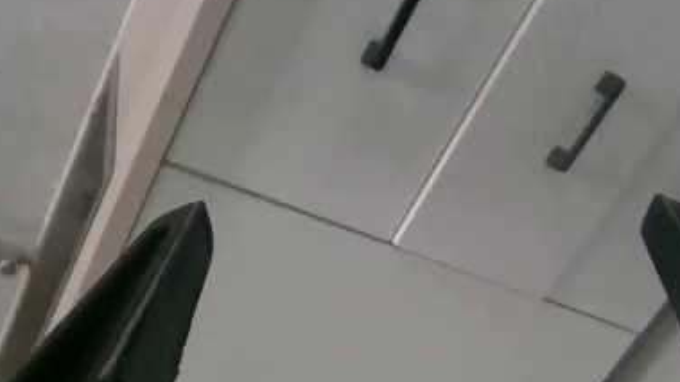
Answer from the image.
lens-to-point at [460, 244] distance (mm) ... 556
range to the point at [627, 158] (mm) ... 569
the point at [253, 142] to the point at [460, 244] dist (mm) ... 221
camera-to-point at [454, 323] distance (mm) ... 598
